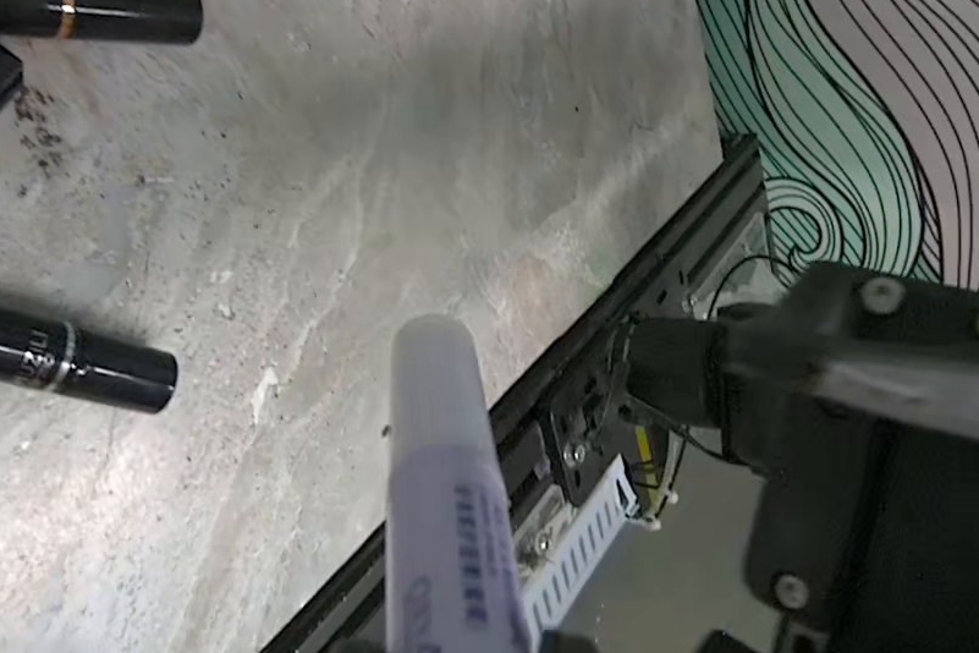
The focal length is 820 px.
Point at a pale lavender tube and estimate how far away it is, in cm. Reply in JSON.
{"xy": [457, 619], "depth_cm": 9.5}
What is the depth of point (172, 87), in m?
0.297
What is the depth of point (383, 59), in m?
0.382
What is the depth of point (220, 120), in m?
0.311
